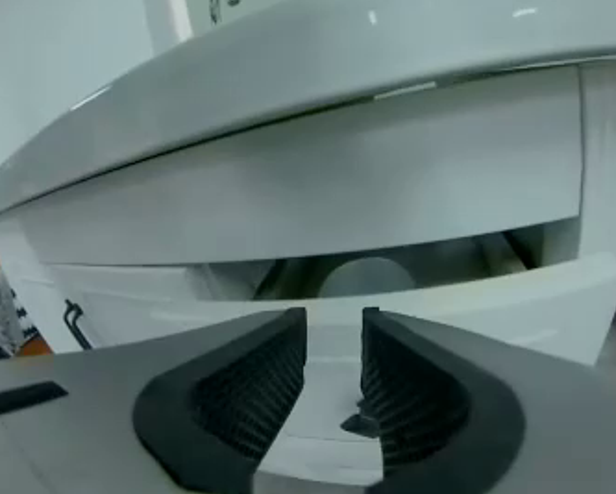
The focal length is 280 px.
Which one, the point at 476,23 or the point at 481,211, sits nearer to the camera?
the point at 476,23

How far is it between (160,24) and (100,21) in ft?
0.710

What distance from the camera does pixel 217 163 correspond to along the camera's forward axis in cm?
17.7

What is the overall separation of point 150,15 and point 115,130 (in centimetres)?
81.6

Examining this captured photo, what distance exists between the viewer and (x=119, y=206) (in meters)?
0.233

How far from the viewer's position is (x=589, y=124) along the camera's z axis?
0.097 meters

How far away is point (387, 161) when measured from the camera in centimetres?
14.6

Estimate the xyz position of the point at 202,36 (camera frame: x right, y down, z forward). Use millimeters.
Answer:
(-53, -95, 102)

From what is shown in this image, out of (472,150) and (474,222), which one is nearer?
(472,150)

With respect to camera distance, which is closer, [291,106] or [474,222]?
[291,106]

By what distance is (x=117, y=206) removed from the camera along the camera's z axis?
234 millimetres

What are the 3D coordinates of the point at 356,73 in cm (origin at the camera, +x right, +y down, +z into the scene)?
(1.9, -6.8, 9.4)

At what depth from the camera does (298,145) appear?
0.505 feet

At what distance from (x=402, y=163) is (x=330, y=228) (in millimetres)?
64

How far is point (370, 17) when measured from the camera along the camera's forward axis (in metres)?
0.081

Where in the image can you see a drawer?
[446, 311]

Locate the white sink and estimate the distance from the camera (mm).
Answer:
(483, 13), 67 mm

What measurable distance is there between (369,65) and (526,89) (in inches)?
3.45

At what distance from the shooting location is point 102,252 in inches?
11.15
